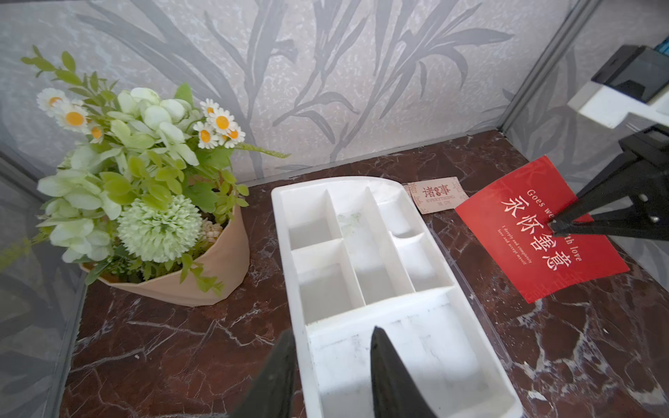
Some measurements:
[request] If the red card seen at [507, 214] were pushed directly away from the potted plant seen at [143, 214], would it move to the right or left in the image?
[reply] right
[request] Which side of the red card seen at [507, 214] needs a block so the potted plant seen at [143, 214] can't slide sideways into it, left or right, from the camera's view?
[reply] left
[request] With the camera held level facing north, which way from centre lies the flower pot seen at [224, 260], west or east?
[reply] west
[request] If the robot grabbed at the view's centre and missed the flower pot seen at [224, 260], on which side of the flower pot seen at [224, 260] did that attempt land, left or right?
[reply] right
